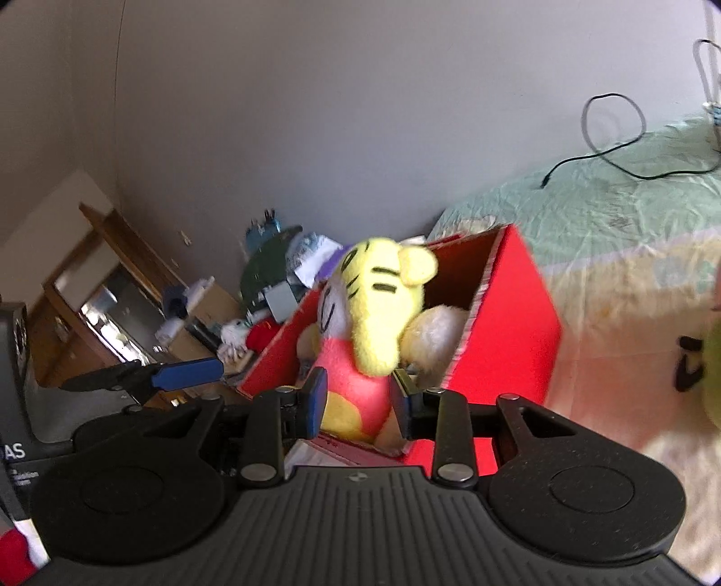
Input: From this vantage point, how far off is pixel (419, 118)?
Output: roughly 0.595 m
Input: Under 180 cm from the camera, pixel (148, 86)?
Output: yes
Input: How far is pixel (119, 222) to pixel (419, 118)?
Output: roughly 2.519 m
